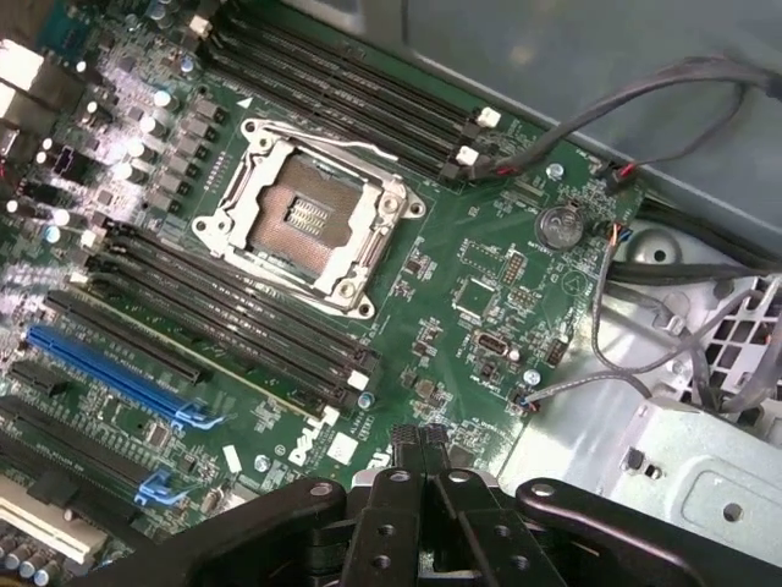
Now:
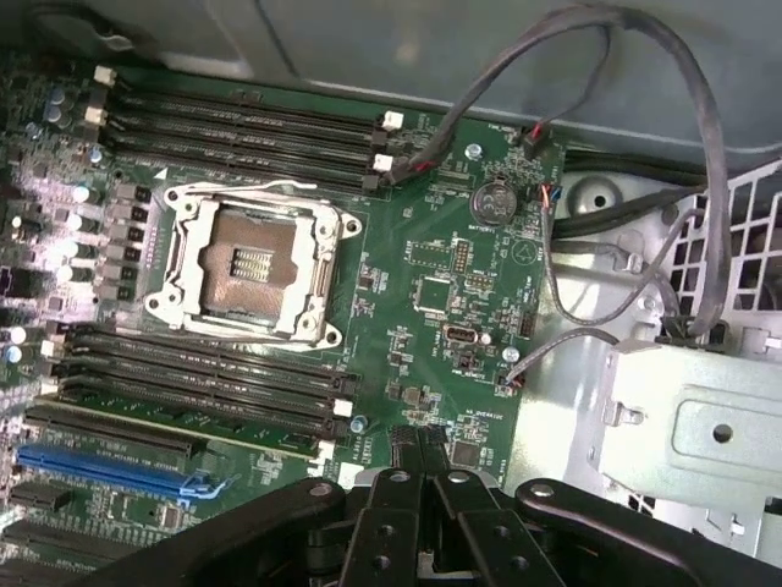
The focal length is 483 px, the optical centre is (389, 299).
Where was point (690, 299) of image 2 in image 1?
[724, 375]
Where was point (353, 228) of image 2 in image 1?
[417, 210]
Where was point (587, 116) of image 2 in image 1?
[677, 170]
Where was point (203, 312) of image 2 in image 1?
[247, 248]
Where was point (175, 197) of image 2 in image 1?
[252, 129]
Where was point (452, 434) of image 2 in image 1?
[453, 437]
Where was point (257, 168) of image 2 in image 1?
[340, 124]
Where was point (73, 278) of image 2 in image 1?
[130, 178]
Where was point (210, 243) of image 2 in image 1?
[274, 184]
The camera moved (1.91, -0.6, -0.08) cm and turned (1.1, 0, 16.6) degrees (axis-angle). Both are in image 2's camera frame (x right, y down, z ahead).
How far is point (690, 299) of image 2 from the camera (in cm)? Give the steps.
Same point in image 1: (724, 375)
Lens distortion: small
With the camera's turn undone = (724, 375) rotated by (-1.1, 0, -16.6) degrees = (734, 285)
Disparity in x = 734 - 690 = 44 px
Pixels from centre = 734 - 389 = 345 px
Depth = (focal length * move right - pixels from centre * move ahead) / disparity = (483 * 1.91 - 345 * (-0.08)) / 44 = (922.53 - (-27.6)) / 44 = 950.13 / 44 = 21.6 cm
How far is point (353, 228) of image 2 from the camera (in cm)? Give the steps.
Same point in image 1: (417, 210)
Lens distortion: small
With the camera's turn undone = (417, 210) rotated by (-1.1, 0, -16.6) degrees = (392, 215)
Disparity in x = 392 - 353 = 39 px
Pixels from centre = 392 - 389 = 3 px
Depth = (focal length * move right - pixels from centre * move ahead) / disparity = (483 * 1.91 - 3 * (-0.08)) / 39 = (922.53 - (-0.24)) / 39 = 922.77 / 39 = 23.7 cm
